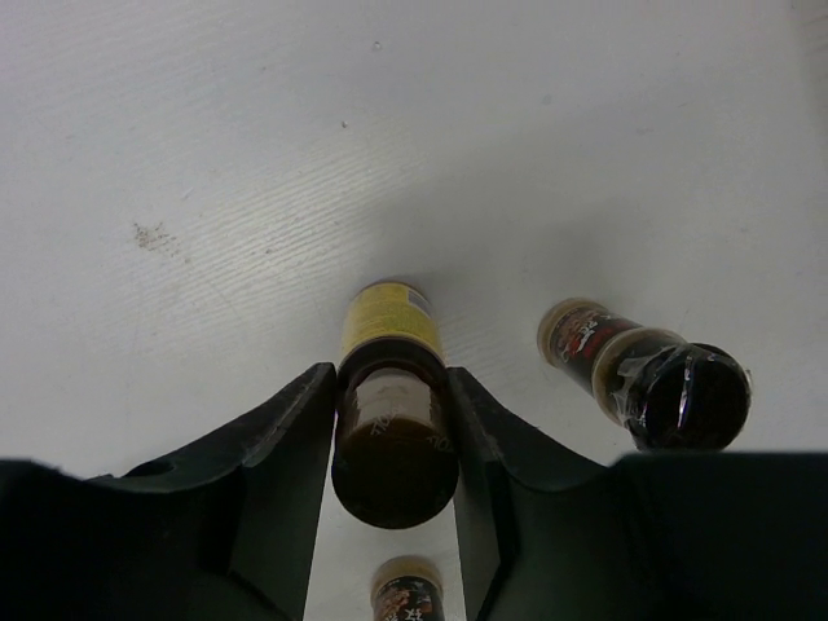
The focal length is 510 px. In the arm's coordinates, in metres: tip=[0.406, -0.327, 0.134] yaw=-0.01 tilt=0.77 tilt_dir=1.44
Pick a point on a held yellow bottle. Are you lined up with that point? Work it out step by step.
Held yellow bottle: pixel (390, 311)
Going straight down, the gripper lands at: (390, 376)
Gap right in the picture ≈ 0.003 m
Gap up in the picture ≈ 0.015 m
Picture right, in the arm's axes = (cos(yaw), sin(yaw)) = (cos(-0.01), sin(-0.01)) = (1.000, -0.010)
Picture up, in the arm's axes = (-sin(yaw), cos(yaw)) = (0.010, 1.000)
Move = gap right * picture right + gap up * picture up = 0.003 * (1.000, -0.010) + 0.015 * (0.010, 1.000) = (0.003, 0.015) m
New position = tip + move = (0.406, -0.327) + (0.003, 0.015) = (0.409, -0.312) m
Distance to move = sqrt(0.003^2 + 0.015^2) = 0.015 m
Lined up (within 0.02 m)? 0.015 < 0.02, so yes
